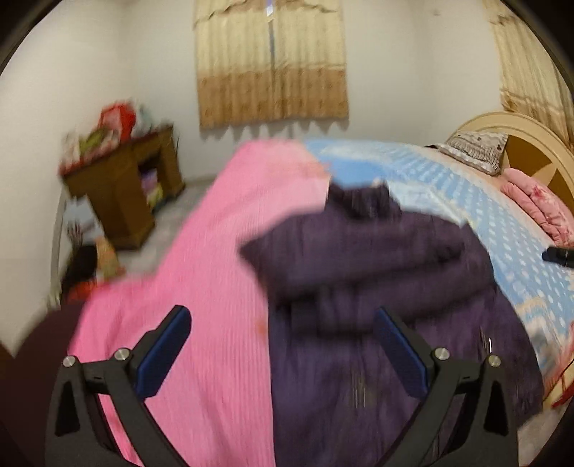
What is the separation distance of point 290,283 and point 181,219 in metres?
1.69

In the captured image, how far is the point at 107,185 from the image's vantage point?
3.598 feet

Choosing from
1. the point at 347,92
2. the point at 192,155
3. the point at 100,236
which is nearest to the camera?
the point at 100,236

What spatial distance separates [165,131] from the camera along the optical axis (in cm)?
171.9

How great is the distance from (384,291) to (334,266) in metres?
0.08

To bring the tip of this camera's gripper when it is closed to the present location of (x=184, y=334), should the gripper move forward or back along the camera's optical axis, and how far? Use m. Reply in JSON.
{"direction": "back", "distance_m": 0.033}

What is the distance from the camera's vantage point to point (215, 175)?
89.32 inches

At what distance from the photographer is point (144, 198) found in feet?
4.84

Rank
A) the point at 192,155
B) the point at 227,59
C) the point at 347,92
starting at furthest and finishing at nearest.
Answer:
the point at 192,155 → the point at 347,92 → the point at 227,59

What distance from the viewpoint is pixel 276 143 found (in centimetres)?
119.7

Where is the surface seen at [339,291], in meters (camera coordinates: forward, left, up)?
(0.269, -0.075, -0.061)

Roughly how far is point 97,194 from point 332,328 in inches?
65.72

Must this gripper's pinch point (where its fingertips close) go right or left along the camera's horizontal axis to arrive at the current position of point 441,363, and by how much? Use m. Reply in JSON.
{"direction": "right", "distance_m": 0.060}

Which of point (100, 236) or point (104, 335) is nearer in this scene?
point (104, 335)

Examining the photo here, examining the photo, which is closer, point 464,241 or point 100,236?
point 464,241

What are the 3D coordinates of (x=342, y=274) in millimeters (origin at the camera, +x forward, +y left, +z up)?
(282, -82, -41)

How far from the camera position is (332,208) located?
1.508 ft

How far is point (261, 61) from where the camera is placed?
4.982ft

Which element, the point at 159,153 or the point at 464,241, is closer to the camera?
the point at 464,241

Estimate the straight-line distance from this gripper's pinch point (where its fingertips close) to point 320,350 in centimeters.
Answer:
14.5

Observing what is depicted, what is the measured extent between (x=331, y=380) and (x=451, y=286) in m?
0.24

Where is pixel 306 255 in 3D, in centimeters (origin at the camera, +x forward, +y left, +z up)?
(30.8, -3.7, -1.7)

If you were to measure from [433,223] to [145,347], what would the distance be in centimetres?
53.2

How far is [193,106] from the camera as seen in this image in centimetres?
178.3

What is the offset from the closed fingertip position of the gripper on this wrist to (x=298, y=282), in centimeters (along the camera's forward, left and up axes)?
(13.8, -2.2, -1.3)

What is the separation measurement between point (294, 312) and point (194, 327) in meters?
0.14

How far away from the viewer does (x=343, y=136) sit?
2.05 meters
